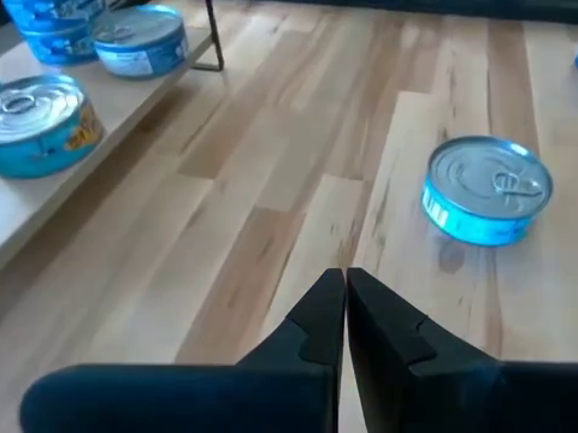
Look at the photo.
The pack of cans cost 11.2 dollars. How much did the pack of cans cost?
The pack of cans cost 11.2 dollars.

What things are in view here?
Blue cans, a shelf, a wood-patterned surface, a dark gripper

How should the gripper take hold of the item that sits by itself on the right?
Grip it around its sides

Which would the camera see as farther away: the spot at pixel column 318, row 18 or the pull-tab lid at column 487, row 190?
spot at pixel column 318, row 18

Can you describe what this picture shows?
A dark gripper points toward a short blue can on a wood-patterned surface, with more blue cans on a raised shelf at the left.

